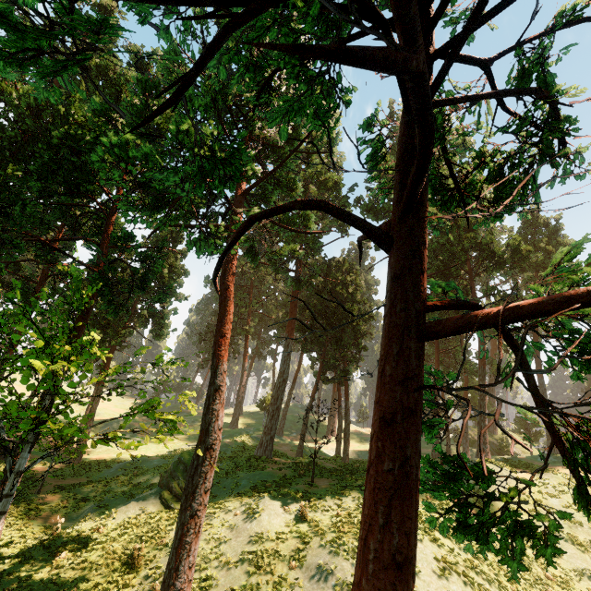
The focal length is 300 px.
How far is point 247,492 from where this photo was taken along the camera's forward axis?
18172 millimetres

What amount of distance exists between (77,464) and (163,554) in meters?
22.3

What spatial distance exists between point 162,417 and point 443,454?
1187 centimetres

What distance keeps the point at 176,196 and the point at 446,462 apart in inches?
425

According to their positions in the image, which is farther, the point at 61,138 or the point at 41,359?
the point at 61,138

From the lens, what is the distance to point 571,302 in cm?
191

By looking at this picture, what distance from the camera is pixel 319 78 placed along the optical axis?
4.86m

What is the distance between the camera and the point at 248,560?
12.4 m

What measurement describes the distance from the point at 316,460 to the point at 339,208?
2626 cm

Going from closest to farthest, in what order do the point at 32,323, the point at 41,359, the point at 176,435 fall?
the point at 41,359
the point at 32,323
the point at 176,435

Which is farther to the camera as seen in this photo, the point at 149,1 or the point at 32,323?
the point at 32,323

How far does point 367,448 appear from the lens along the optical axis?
146 feet

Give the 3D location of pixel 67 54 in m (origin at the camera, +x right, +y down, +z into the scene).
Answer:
(-1.39, -1.48, 1.81)

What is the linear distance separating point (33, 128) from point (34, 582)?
70.0 ft

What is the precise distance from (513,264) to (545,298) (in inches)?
1315

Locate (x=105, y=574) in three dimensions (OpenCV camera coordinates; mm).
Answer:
(-7952, 11706, 12383)

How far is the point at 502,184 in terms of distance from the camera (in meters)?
5.25

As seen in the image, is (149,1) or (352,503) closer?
(149,1)

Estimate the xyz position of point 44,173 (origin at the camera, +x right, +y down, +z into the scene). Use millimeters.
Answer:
(-15312, -7473, 18047)

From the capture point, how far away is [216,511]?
16.0m

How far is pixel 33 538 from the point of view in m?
16.2

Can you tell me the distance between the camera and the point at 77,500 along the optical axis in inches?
831

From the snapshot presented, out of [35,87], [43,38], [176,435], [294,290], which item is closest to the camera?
[43,38]
